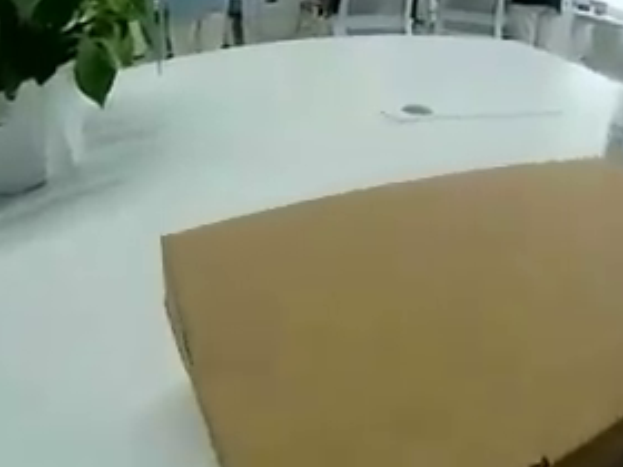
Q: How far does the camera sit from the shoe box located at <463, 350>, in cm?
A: Roughly 13.3 cm
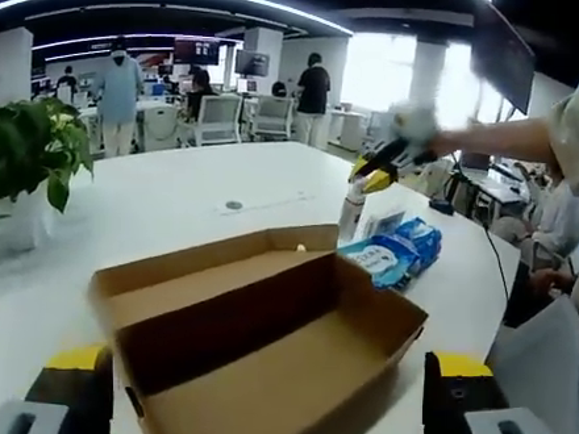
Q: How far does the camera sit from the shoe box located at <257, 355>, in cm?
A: Roughly 29.5 cm
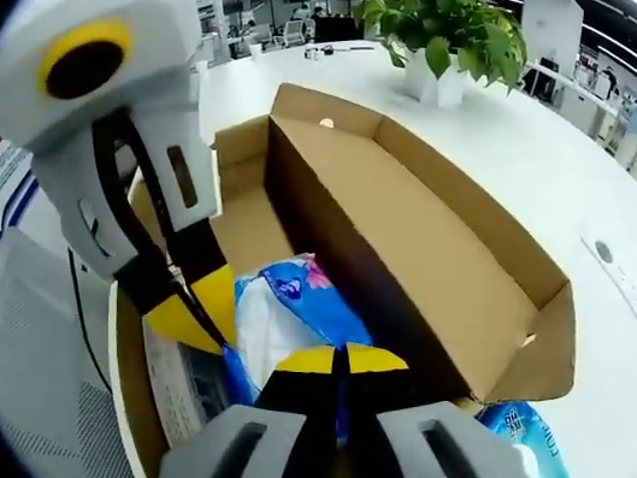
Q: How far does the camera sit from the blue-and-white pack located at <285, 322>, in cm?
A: Roughly 14.4 cm
